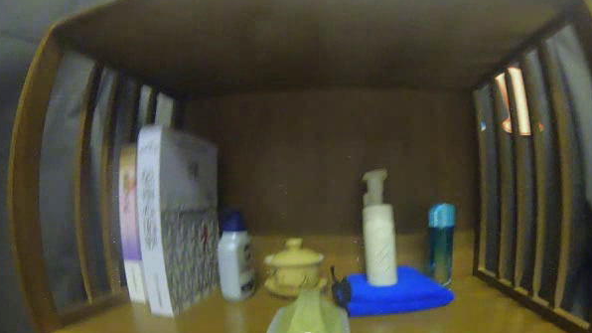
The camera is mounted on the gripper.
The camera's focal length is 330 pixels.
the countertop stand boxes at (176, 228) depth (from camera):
371mm
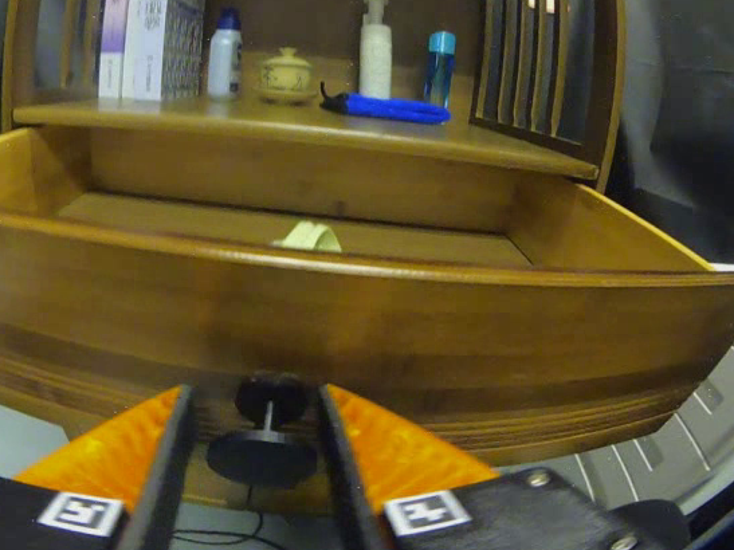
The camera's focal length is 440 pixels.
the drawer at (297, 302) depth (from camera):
142mm
